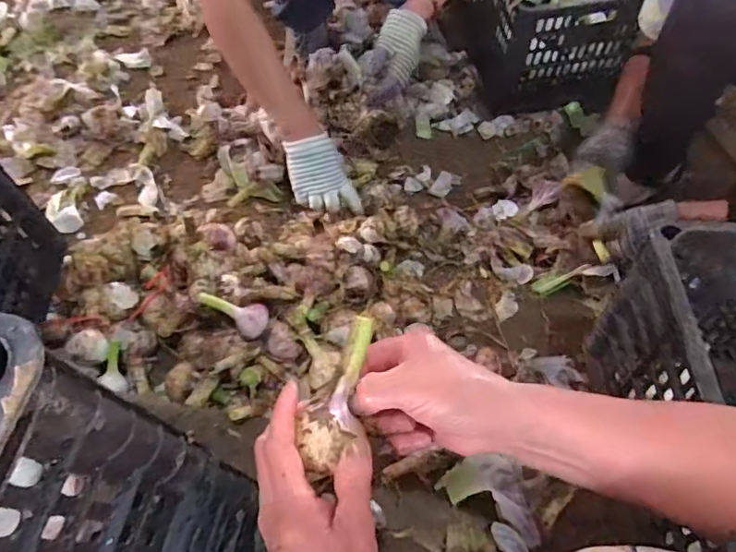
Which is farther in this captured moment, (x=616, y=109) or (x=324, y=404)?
(x=616, y=109)

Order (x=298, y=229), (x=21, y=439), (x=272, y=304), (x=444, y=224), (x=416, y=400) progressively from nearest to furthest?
(x=21, y=439) < (x=416, y=400) < (x=272, y=304) < (x=298, y=229) < (x=444, y=224)

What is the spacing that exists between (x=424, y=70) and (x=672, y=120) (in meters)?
0.464

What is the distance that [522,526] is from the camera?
52.8 cm

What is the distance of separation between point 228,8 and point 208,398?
0.527 metres

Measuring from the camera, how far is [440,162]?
0.943 metres

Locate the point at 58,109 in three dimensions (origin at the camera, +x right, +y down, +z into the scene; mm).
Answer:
(-587, -317, 992)

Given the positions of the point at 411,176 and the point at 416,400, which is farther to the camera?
the point at 411,176

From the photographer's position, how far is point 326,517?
0.286 m

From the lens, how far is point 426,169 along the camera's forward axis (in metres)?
0.931

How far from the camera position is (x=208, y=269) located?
0.689m

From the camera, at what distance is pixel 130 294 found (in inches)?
28.56

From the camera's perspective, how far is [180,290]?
731 millimetres

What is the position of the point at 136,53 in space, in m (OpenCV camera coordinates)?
(-0.481, -0.463, 1.080)

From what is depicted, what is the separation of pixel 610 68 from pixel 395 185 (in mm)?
429

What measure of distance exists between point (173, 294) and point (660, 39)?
0.727 metres

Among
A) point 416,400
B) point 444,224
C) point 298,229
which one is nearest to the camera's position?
point 416,400

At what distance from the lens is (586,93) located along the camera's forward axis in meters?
0.943

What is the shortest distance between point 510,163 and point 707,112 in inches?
12.63

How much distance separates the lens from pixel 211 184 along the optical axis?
913 mm

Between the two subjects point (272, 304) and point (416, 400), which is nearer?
point (416, 400)

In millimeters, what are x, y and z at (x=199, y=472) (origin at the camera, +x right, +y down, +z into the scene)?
(-117, 137, 361)

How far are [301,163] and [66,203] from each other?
1.396ft
